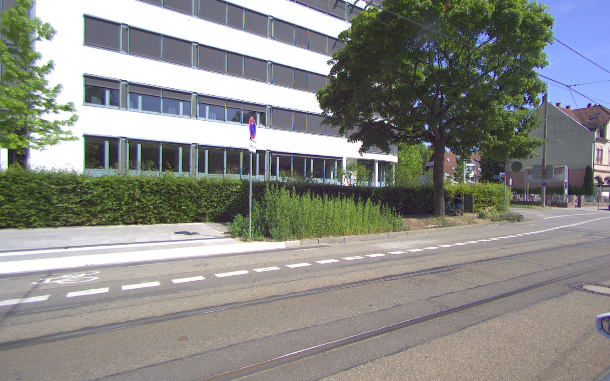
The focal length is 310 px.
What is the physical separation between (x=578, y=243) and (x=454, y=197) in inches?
406

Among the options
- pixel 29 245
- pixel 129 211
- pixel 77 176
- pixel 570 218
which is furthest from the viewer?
pixel 570 218

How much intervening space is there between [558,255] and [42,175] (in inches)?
577

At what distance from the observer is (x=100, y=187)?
10.7 meters

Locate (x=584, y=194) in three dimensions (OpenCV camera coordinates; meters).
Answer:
(35.98, 0.15, 40.57)

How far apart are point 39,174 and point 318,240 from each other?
9034 millimetres

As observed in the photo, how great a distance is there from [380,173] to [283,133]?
11.0 metres

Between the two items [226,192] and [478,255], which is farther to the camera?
[226,192]

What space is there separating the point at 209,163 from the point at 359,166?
1201cm

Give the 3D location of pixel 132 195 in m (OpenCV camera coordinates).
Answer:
(-6.26, 0.10, 11.24)

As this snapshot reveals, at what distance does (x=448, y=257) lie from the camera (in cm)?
682

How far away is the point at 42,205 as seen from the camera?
10.0m

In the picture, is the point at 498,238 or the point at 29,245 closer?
the point at 29,245

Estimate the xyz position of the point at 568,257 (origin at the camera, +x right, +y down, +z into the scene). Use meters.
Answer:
(5.84, 1.39, 6.99)

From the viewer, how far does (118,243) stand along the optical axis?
7408 millimetres

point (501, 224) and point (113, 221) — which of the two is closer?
point (113, 221)

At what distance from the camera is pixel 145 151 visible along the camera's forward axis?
81.4 ft

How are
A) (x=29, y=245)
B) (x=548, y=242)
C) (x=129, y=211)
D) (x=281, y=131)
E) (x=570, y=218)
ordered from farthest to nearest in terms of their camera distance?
(x=281, y=131), (x=570, y=218), (x=129, y=211), (x=548, y=242), (x=29, y=245)

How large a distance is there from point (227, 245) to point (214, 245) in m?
0.35

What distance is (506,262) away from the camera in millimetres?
6417

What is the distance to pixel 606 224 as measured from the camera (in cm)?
1447

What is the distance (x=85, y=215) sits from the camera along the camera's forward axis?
10638mm

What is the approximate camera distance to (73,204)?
10.4 m
